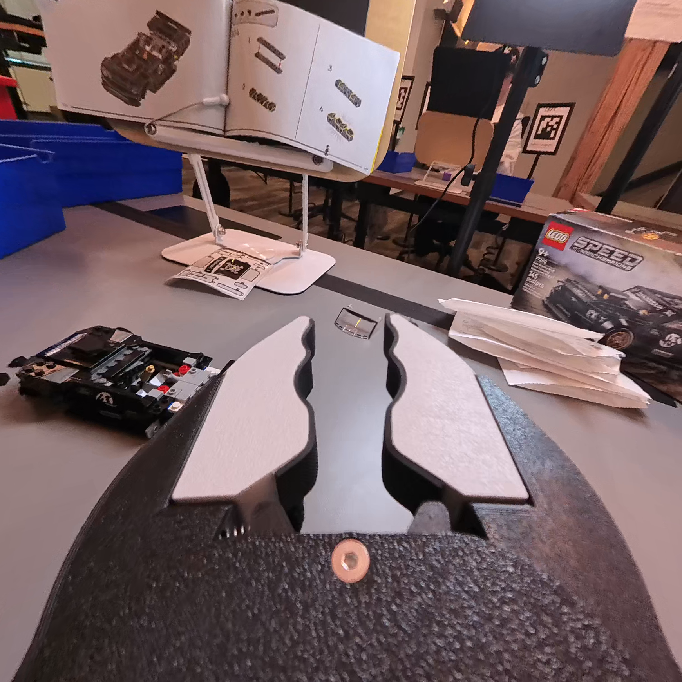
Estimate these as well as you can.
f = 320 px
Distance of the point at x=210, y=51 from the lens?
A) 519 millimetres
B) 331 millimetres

B) 331 millimetres

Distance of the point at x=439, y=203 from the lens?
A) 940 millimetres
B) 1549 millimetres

B) 1549 millimetres

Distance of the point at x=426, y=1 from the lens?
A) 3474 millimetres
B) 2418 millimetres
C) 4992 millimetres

A) 3474 millimetres

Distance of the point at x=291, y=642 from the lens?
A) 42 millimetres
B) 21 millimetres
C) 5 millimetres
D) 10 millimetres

A) 42 millimetres

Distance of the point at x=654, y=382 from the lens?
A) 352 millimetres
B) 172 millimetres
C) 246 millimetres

A) 352 millimetres

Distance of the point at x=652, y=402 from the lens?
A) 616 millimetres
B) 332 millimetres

B) 332 millimetres

